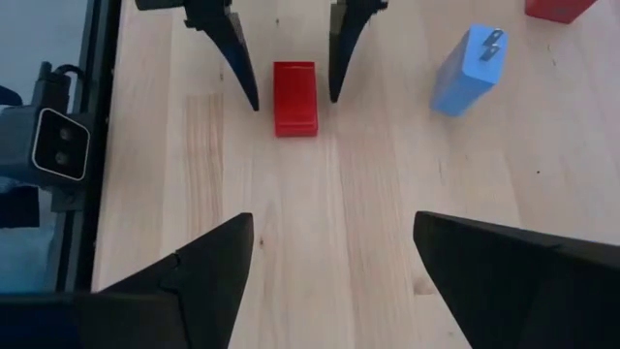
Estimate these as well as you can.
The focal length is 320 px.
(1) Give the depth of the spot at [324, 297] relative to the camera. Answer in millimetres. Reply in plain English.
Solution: The camera is separated from the spot at [324, 297] by 231 millimetres.
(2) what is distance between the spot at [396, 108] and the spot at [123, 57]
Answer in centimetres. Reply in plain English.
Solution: From the spot at [396, 108] to the spot at [123, 57] it is 24.6 centimetres.
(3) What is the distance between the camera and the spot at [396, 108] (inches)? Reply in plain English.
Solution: The spot at [396, 108] has a depth from the camera of 10.7 inches.
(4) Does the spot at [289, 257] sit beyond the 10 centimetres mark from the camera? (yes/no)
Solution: Yes
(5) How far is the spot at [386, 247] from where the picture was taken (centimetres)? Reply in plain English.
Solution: The spot at [386, 247] sits 24.1 centimetres from the camera.
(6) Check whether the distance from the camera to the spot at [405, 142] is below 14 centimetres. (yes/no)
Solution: No
